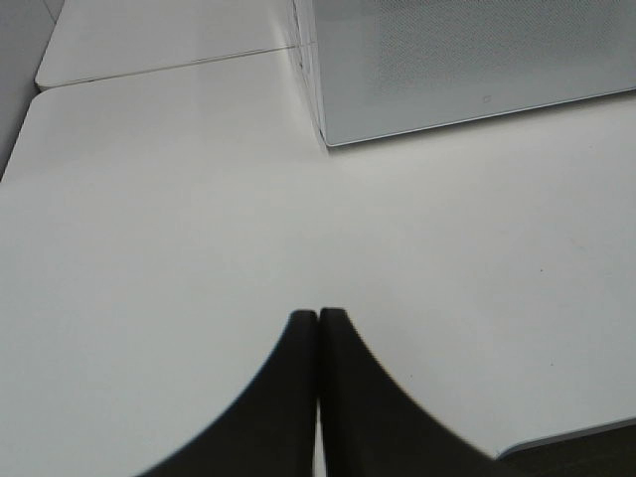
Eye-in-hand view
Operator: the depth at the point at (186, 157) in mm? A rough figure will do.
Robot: 539
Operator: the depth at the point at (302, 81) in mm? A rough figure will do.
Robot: 617
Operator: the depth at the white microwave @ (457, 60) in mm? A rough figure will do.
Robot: 449
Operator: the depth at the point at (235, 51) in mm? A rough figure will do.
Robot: 687
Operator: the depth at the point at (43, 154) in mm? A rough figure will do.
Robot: 565
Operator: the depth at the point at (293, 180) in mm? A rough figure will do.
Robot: 499
